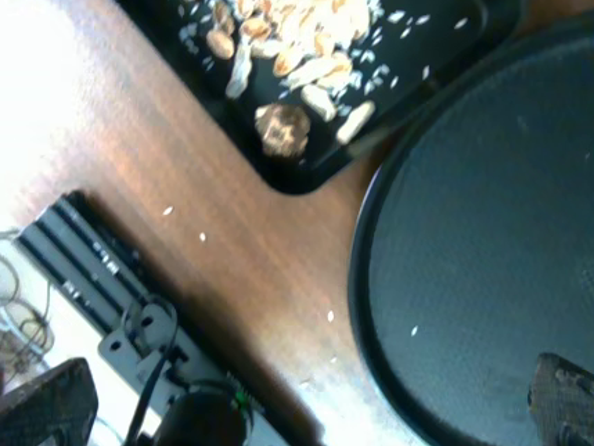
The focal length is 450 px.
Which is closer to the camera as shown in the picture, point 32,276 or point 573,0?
point 573,0

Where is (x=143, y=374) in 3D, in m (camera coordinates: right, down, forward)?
(-0.120, 0.118, 0.356)

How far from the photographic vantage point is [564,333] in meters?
0.328

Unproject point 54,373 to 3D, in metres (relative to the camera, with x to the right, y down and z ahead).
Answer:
(-0.045, 0.028, 0.085)

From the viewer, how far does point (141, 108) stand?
12.94 inches

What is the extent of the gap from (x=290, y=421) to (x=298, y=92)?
0.884 feet

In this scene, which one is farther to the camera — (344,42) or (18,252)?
(18,252)

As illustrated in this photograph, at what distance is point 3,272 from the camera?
378 millimetres

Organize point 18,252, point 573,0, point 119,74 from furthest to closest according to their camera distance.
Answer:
point 18,252 > point 119,74 > point 573,0

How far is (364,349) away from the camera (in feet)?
1.111

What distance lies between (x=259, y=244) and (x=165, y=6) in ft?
0.583

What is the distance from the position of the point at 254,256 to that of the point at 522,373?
227 millimetres

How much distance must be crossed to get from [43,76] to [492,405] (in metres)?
0.423

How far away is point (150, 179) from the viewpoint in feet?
1.122

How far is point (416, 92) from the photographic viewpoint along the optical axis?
29.9 cm

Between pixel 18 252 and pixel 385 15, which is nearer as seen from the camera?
pixel 385 15

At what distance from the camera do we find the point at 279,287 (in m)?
0.351

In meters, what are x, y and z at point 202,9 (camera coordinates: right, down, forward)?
(-0.063, -0.144, 0.303)

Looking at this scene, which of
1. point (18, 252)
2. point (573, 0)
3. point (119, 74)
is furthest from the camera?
point (18, 252)

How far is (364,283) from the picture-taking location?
334 millimetres

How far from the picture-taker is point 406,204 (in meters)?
0.319

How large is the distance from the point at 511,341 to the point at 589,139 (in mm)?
156

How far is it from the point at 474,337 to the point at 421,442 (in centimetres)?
9.7
